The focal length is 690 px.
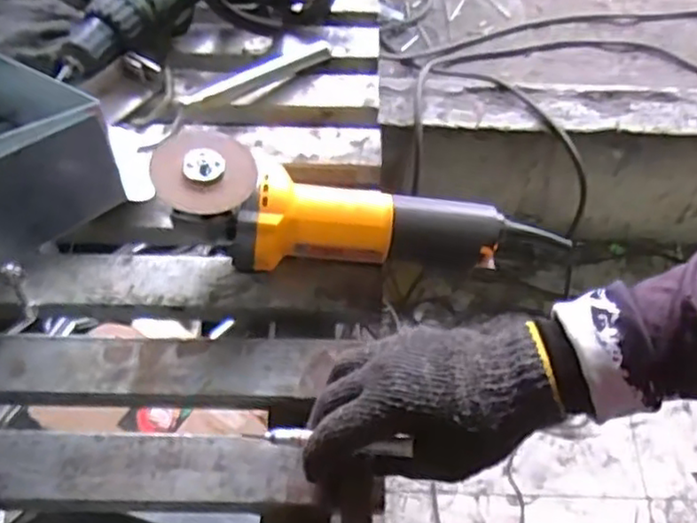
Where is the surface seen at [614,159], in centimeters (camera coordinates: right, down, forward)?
(53.6, -20.7, 139.7)

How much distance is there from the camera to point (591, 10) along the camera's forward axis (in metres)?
1.76

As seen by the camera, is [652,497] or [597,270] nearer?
[652,497]

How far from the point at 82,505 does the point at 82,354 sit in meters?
0.11

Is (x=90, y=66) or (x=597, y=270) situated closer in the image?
(x=90, y=66)

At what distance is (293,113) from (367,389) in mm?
352

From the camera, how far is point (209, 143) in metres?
0.52

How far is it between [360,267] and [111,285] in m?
0.20

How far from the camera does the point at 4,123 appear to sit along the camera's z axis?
0.54 meters

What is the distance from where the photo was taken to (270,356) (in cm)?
52.5

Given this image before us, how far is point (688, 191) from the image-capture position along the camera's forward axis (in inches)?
58.86

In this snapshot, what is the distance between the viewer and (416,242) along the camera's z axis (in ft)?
1.84

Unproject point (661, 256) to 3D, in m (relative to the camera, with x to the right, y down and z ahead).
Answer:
(0.726, -0.011, 1.604)

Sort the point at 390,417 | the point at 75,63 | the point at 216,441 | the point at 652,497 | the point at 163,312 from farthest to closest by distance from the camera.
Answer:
the point at 652,497 → the point at 75,63 → the point at 163,312 → the point at 216,441 → the point at 390,417

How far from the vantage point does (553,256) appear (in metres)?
1.56

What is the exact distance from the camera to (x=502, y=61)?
63.76 inches

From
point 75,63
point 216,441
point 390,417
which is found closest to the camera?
point 390,417

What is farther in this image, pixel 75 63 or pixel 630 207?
pixel 630 207

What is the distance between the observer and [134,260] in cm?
57.5

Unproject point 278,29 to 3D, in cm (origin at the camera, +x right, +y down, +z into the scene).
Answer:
(-7.3, -24.0, 71.7)

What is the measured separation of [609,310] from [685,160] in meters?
1.18

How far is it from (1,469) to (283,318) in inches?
8.86

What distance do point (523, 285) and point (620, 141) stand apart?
1.188ft
